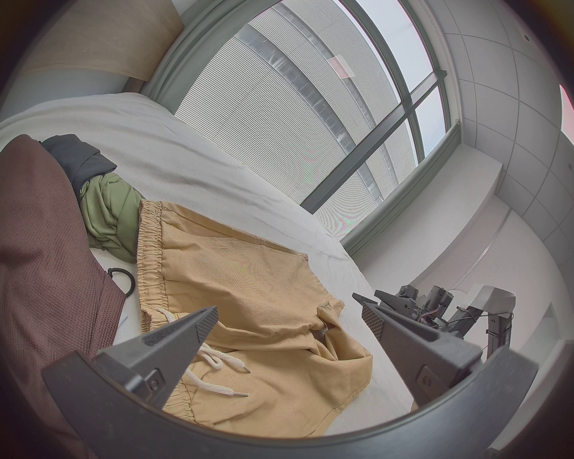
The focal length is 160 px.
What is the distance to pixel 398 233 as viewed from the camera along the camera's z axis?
1.807 metres

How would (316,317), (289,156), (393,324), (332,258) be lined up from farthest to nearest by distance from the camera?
(289,156) → (332,258) → (316,317) → (393,324)

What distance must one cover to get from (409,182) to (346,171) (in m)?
0.976

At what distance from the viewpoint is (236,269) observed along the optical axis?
0.719 feet

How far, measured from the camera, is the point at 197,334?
62 millimetres

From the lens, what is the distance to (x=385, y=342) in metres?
0.061

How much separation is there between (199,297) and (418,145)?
2.491 metres

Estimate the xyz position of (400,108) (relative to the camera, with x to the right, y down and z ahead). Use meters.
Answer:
(1.179, -1.260, 1.116)

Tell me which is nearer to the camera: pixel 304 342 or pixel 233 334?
pixel 233 334

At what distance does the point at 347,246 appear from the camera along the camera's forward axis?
1872 millimetres

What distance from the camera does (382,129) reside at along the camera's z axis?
1.202 m

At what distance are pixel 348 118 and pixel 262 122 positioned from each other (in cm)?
77.0

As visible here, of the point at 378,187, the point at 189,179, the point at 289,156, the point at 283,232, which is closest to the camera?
the point at 189,179

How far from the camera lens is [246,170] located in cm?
90.2

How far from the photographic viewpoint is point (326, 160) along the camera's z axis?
4.429ft

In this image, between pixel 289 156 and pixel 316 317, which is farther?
pixel 289 156

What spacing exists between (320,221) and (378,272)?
3.552 ft

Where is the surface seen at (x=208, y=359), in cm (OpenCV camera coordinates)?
(-8.0, 13.3, 11.8)

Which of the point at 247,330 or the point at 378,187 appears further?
the point at 378,187

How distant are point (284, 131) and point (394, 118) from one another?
3.775 ft

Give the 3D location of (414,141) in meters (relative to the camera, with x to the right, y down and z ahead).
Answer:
(1.565, -1.082, 1.393)

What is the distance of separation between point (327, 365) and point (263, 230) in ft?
1.232

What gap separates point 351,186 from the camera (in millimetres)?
1495
